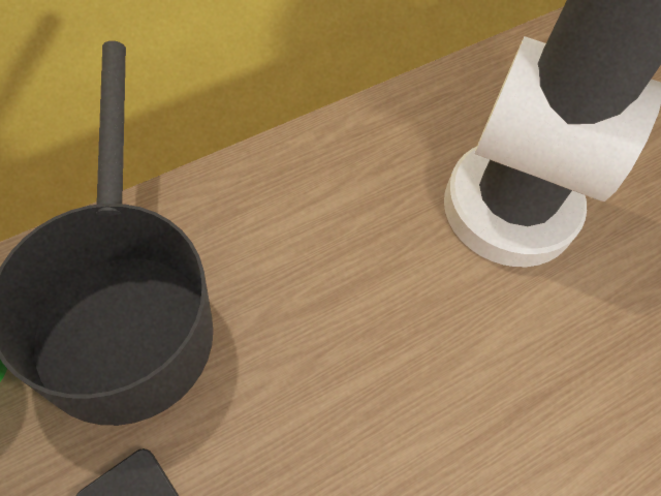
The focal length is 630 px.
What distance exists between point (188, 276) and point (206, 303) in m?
0.095

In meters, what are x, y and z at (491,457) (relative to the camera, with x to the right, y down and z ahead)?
(0.139, 0.181, 0.548)

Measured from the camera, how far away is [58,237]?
1.773 ft

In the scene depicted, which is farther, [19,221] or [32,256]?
[19,221]

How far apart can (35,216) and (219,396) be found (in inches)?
21.69

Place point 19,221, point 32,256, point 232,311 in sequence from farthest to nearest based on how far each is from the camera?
1. point 19,221
2. point 232,311
3. point 32,256

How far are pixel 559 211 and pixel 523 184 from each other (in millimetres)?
85

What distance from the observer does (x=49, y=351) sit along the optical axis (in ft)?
1.835

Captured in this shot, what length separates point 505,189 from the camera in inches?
23.38

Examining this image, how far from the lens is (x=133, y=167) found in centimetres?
97.3

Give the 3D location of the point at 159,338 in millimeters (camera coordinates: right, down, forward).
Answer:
(-158, 83, 573)

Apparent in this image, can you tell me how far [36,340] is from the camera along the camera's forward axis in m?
0.564

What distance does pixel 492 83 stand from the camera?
0.764 metres

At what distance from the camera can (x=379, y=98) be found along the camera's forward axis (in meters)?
0.739

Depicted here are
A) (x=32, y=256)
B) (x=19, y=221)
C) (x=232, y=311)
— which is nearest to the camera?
(x=32, y=256)

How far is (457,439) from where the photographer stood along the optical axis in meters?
0.553

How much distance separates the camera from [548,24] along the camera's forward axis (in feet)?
2.693

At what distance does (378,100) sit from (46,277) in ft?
1.351

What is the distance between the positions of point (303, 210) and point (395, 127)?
0.509ft

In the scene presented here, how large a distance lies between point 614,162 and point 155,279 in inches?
16.39

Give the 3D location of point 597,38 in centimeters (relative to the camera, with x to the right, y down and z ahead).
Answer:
(18.4, -14.4, 44.0)
